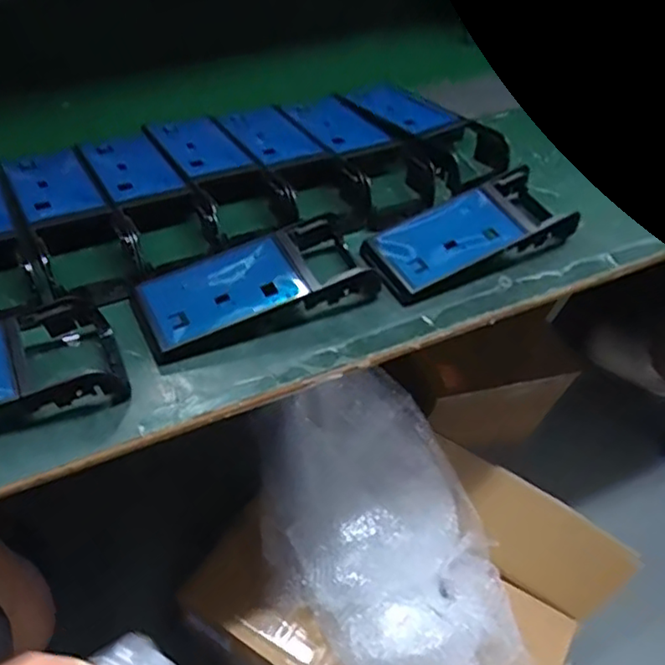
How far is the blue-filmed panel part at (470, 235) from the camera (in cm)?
62.8
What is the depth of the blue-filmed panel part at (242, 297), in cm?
56.1
